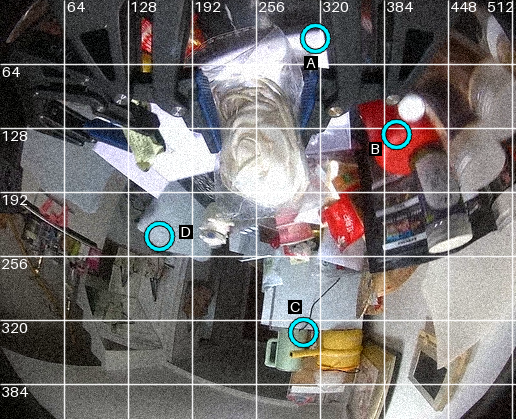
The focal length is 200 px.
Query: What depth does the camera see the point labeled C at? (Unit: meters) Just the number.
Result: 0.811
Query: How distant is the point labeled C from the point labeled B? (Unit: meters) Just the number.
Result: 0.970
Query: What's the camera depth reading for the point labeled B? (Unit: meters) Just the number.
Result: 0.180
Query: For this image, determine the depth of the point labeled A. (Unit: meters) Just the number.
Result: 0.206
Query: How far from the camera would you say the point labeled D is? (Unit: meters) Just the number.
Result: 0.672
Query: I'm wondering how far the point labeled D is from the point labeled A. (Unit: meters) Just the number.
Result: 0.753
